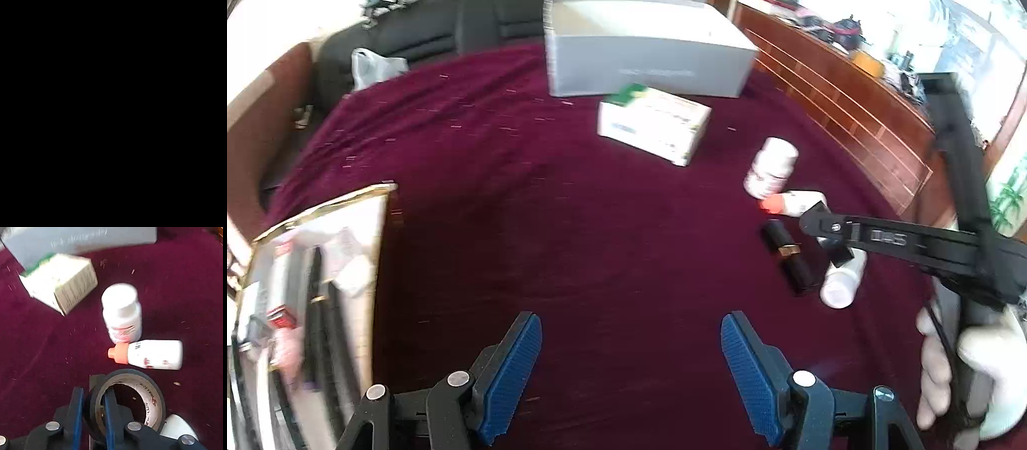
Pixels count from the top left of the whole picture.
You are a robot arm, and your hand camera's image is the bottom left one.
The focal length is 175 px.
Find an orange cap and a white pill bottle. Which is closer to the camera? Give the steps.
Orange cap: at (120, 353), depth ~ 16.6 cm
White pill bottle: at (124, 313), depth ~ 14.3 cm
Compare the depths: 14.3 < 16.6
Closer: white pill bottle
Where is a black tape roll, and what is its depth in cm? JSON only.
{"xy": [153, 399], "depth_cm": 11.7}
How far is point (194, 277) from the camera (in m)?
0.206
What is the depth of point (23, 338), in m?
0.231
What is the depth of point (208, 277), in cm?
19.8
